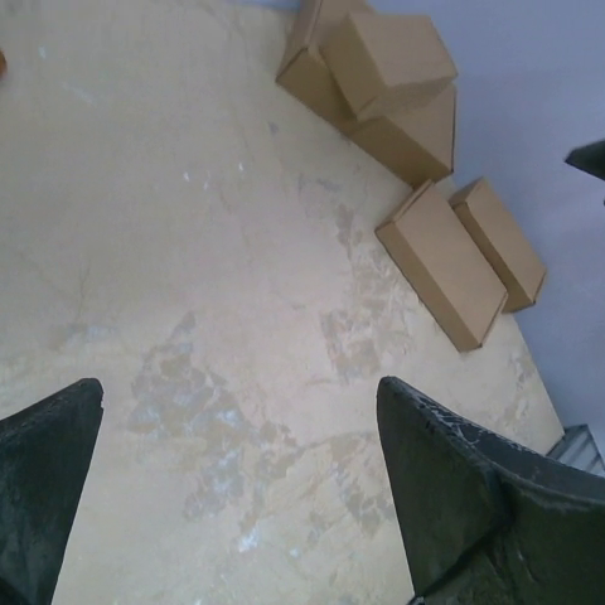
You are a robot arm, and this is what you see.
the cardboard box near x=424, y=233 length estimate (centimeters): 20.5
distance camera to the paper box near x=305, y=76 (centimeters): 58.7
